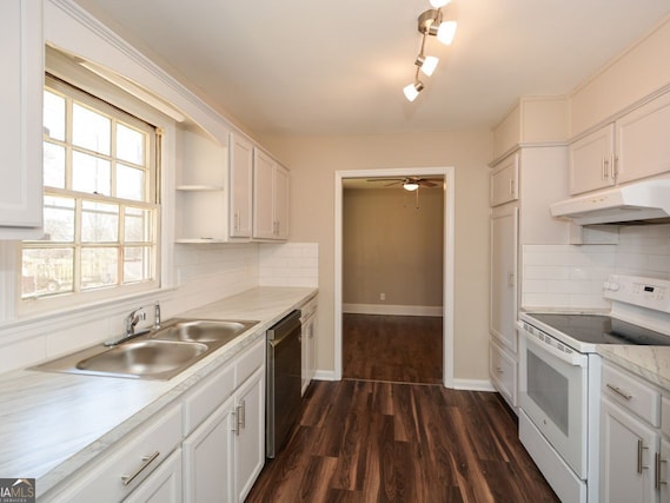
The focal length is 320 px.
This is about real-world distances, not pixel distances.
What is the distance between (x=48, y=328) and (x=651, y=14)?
3.08 metres

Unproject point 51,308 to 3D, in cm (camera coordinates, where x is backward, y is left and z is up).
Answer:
(-137, 119, -24)

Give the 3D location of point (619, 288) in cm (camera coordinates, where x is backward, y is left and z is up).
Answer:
(-210, -187, -24)

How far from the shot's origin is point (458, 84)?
7.43 ft

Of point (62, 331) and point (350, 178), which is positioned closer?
point (62, 331)

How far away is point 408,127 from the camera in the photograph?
3093 millimetres

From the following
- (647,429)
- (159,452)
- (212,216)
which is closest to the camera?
(159,452)

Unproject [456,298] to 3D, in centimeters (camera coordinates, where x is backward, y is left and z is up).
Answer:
(-315, -119, -46)

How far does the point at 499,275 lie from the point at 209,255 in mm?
2438

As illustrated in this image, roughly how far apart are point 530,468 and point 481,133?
2745mm

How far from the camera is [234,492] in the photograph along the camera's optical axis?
1557 millimetres

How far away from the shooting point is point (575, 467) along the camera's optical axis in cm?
160

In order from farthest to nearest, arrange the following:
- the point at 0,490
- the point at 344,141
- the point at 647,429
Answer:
the point at 344,141 > the point at 647,429 > the point at 0,490

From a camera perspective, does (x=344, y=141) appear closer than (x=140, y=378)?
No

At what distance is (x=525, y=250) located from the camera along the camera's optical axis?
2.44m

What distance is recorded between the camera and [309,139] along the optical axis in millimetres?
3380

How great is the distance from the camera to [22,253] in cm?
129

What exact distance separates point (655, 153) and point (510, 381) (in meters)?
1.83

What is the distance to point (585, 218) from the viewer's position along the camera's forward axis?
2074 mm

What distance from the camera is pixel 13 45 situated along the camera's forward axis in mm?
884

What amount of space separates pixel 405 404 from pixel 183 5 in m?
3.12

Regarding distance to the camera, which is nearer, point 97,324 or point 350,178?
point 97,324

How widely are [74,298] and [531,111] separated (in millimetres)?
3121
